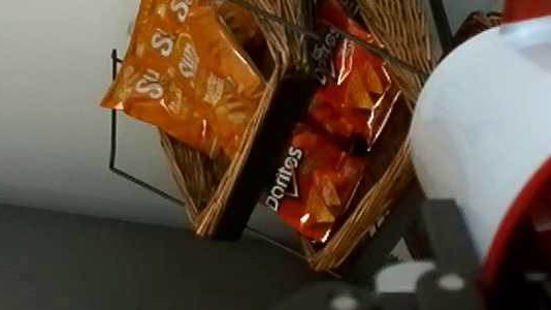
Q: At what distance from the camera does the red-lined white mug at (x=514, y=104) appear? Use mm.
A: 155
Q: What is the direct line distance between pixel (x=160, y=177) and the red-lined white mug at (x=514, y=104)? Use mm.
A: 1045
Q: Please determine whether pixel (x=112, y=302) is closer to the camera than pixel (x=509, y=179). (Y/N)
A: N
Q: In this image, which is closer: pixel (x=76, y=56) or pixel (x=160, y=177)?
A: pixel (x=76, y=56)
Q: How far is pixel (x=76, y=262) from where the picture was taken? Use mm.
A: 1168
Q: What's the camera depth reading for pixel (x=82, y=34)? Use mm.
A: 992
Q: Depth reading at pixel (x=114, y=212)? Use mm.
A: 1244
